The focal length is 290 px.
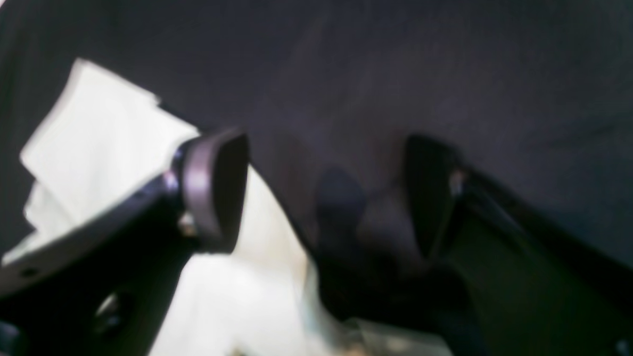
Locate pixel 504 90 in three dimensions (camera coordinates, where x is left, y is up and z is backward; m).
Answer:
(-0.091, 0.042, -0.138)

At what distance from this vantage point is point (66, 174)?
0.878 ft

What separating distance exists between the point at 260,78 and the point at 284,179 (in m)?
0.07

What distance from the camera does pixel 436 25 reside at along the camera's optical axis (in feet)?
0.49

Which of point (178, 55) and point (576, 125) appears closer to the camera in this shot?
point (576, 125)

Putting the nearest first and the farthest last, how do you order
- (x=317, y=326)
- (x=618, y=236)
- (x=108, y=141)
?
(x=618, y=236) < (x=317, y=326) < (x=108, y=141)

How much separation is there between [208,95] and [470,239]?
191 millimetres

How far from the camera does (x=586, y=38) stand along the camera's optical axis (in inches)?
4.95

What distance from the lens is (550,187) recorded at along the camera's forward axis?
0.13 meters

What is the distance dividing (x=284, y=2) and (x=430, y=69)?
0.10 meters

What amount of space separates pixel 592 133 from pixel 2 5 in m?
0.54

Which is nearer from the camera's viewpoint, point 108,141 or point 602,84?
point 602,84

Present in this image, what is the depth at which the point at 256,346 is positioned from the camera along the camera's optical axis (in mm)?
188

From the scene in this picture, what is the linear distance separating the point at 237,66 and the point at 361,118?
0.10 metres

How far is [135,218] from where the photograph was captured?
65 mm

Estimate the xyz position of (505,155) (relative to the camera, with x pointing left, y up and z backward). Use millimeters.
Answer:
(-91, 11, -138)

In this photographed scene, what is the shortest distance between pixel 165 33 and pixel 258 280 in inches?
7.75

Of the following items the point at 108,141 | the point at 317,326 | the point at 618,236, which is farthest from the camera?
the point at 108,141

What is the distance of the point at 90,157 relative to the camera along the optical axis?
0.26 metres

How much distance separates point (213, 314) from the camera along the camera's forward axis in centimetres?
20.2

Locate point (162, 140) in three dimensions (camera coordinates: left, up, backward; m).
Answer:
(0.116, 0.028, -0.222)

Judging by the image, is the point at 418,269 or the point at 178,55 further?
the point at 178,55

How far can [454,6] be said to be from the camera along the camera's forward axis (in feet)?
0.48
